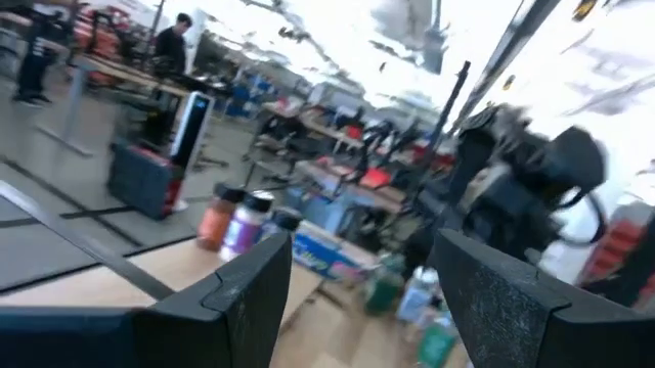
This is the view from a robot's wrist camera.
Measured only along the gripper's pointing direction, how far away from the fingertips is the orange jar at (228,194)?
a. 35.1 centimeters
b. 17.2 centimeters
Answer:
a
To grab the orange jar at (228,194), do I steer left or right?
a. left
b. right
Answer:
a
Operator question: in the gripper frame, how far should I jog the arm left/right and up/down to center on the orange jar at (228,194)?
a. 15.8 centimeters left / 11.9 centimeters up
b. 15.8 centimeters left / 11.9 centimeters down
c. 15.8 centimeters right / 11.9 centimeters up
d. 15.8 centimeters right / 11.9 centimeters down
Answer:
b
